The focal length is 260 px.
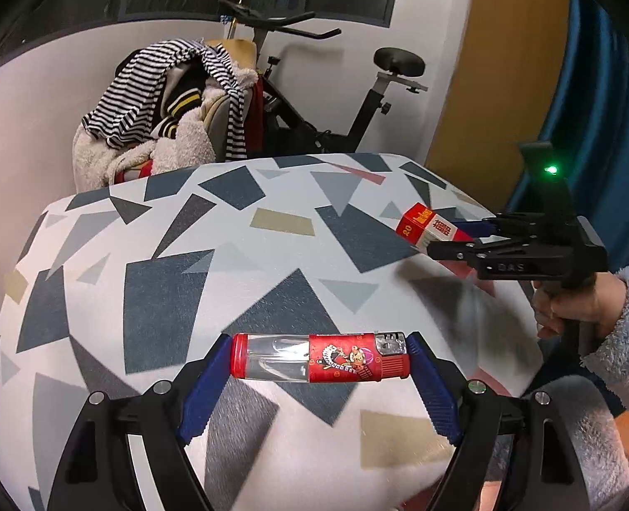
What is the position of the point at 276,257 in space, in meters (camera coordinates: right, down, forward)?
(-0.044, 0.002, 0.296)

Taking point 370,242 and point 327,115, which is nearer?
point 370,242

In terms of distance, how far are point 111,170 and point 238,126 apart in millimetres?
409

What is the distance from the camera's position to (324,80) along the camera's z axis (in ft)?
3.54

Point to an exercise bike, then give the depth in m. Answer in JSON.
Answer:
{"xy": [365, 118], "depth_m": 0.909}

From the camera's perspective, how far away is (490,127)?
0.52 metres

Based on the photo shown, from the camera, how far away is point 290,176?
0.46 metres

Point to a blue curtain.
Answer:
[603, 94]

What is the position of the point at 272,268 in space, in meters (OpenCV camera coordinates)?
(-0.047, 0.015, 0.281)

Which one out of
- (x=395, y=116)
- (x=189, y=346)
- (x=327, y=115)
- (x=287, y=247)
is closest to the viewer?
(x=189, y=346)

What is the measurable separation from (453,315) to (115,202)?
0.55 metres

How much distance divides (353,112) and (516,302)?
3.826ft

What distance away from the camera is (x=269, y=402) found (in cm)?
17.5

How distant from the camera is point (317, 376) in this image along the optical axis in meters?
0.10

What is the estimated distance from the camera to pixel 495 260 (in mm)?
158

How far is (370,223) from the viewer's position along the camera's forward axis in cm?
37.2

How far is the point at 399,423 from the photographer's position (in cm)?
16.9

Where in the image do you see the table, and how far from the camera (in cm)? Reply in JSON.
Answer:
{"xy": [196, 260], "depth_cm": 27.6}

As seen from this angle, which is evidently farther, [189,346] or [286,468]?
[189,346]

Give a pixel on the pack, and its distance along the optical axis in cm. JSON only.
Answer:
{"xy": [428, 229], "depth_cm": 24.5}

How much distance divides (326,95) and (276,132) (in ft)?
1.16
